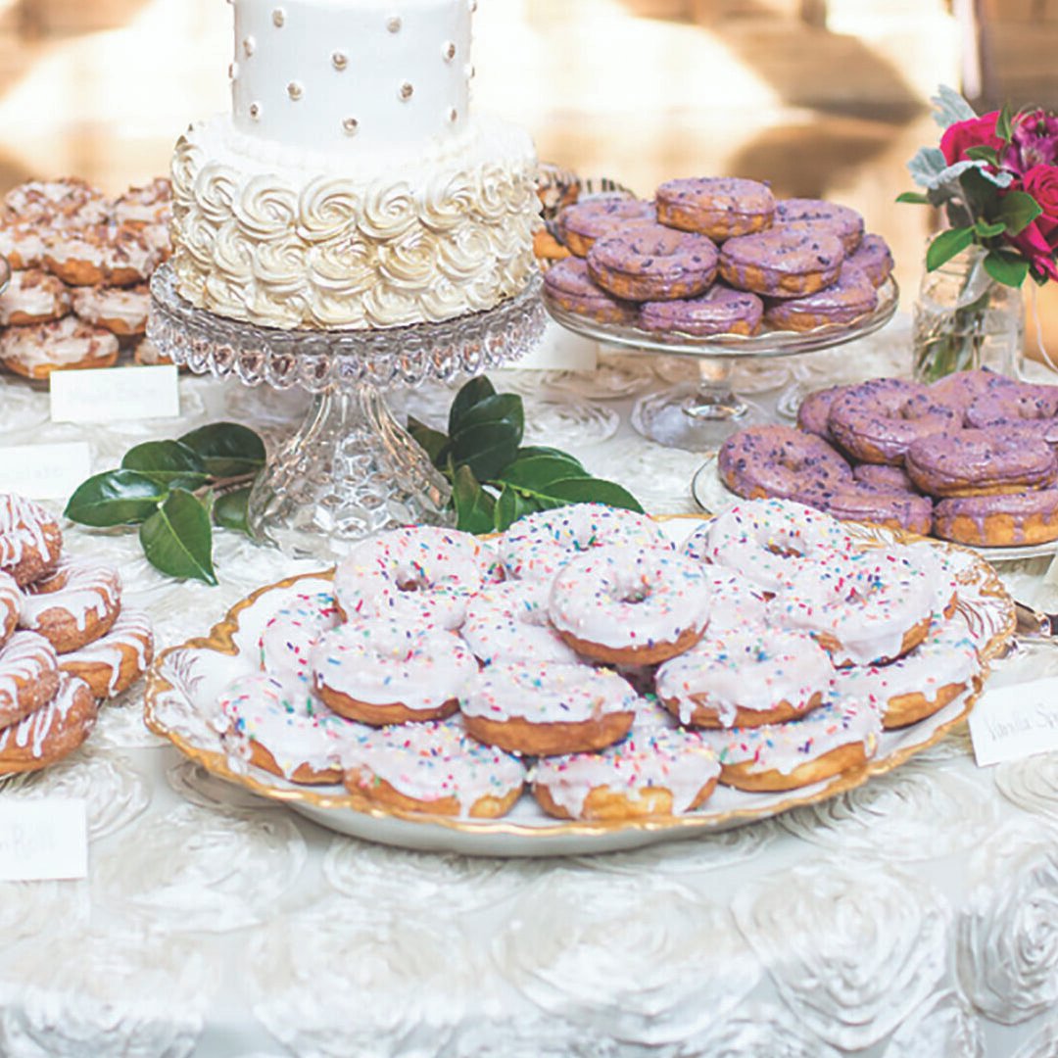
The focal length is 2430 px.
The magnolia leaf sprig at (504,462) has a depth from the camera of 163.1 cm.
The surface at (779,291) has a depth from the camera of 164.9 cm.
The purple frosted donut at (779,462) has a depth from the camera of 157.6 cm.
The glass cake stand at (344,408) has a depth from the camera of 161.1 cm.
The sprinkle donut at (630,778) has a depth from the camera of 119.6 cm.
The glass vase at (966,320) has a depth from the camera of 179.3 cm.
